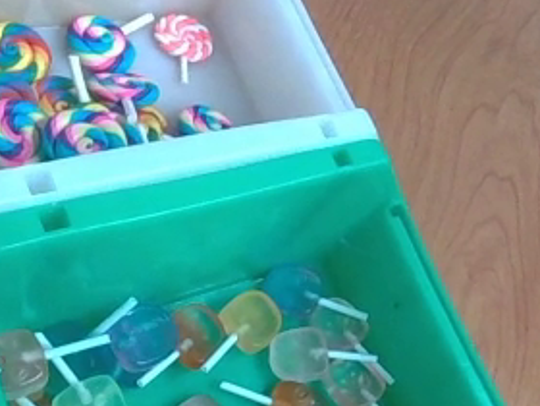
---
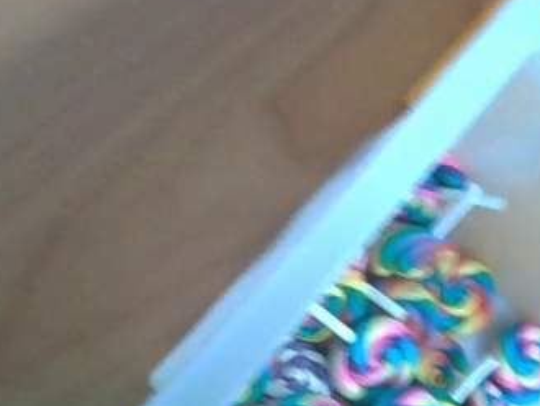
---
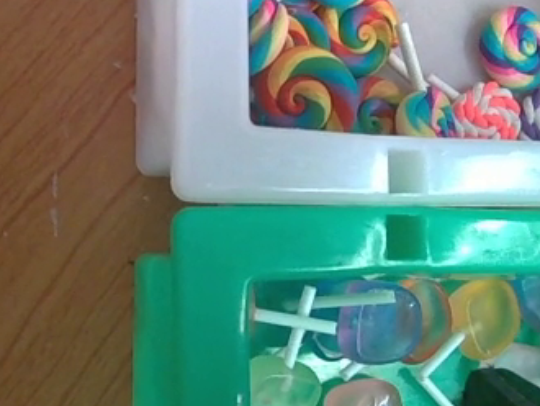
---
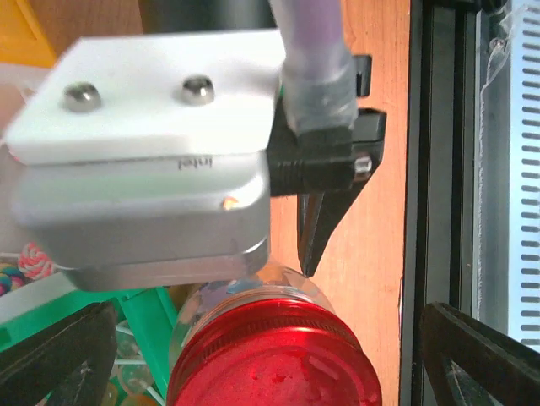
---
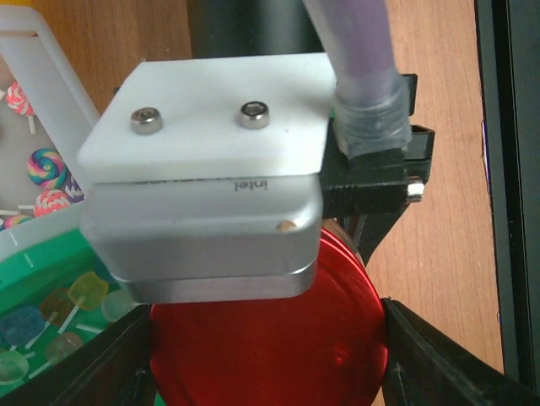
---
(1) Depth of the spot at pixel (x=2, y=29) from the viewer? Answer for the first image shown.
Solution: Roughly 29.4 centimeters.
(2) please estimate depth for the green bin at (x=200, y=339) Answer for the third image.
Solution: Roughly 8.6 centimeters.
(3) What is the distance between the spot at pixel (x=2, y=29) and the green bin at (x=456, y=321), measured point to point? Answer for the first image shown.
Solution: Roughly 19.7 centimeters.
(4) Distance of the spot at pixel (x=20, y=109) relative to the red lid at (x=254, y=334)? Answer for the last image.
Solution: Roughly 21.4 centimeters.
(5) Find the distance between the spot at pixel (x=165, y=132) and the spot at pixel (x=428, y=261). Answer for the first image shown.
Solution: Roughly 11.5 centimeters.
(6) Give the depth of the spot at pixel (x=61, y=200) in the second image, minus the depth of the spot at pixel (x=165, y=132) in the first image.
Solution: -13.0 centimeters.
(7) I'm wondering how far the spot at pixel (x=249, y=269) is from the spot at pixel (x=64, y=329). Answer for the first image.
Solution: Roughly 7.0 centimeters.
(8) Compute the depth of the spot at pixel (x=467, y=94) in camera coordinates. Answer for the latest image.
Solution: Roughly 20.2 centimeters.
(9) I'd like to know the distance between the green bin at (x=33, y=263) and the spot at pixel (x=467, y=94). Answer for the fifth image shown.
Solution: Roughly 25.0 centimeters.
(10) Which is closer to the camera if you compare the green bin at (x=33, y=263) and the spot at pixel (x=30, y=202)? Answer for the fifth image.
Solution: The green bin at (x=33, y=263).
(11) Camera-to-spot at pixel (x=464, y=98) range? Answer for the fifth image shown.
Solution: Roughly 20.2 centimeters.
